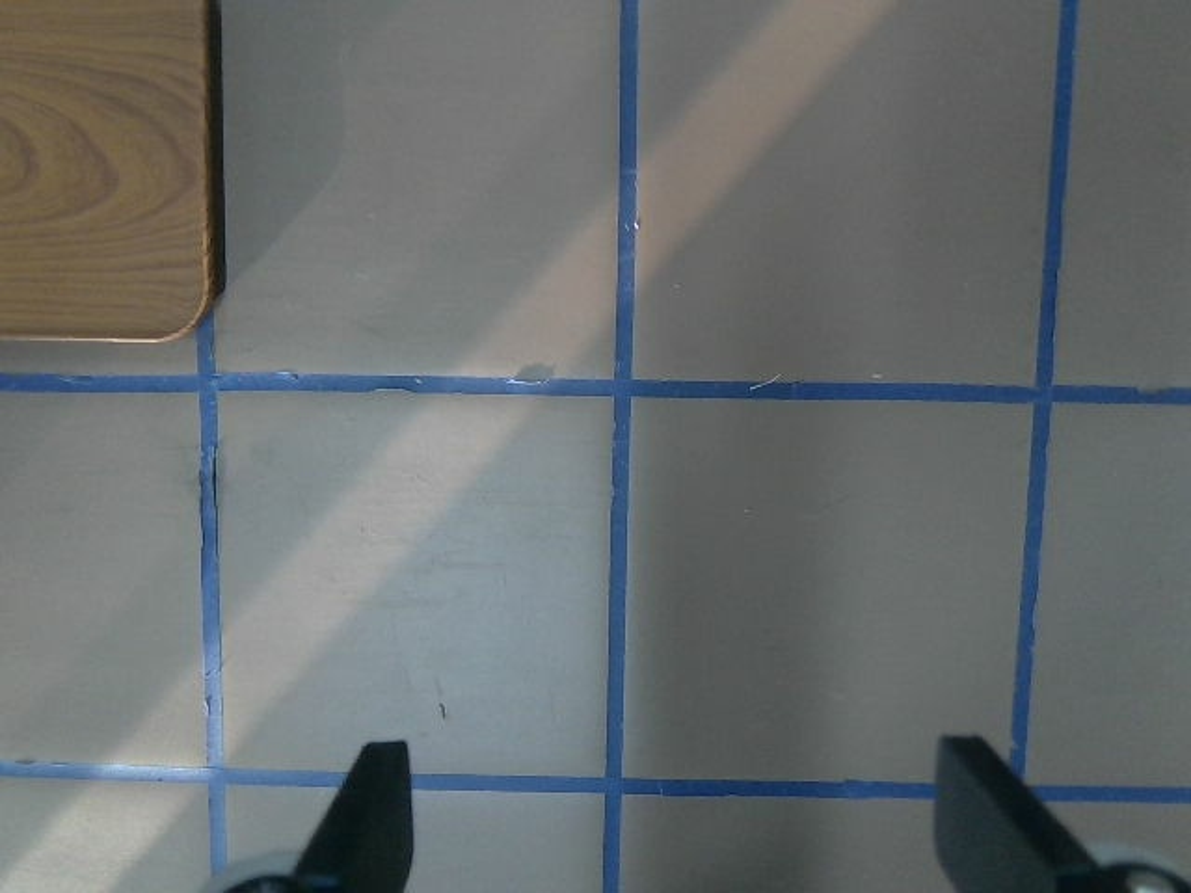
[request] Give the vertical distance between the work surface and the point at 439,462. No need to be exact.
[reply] Around 0 cm
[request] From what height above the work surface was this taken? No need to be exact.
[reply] Around 50 cm
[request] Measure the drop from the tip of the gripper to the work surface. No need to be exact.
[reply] Around 34 cm
